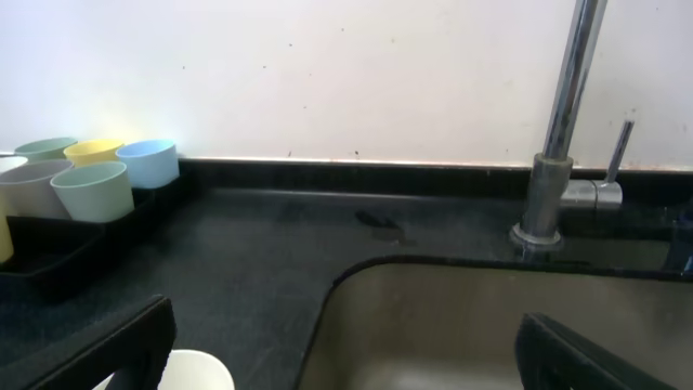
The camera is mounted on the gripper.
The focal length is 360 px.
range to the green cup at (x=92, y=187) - 390 mm.
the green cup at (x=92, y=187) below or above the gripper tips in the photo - Above.
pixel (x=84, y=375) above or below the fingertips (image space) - Below.
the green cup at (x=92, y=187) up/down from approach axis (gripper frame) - 98 mm down.
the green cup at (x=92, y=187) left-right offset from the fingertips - 285 mm left.
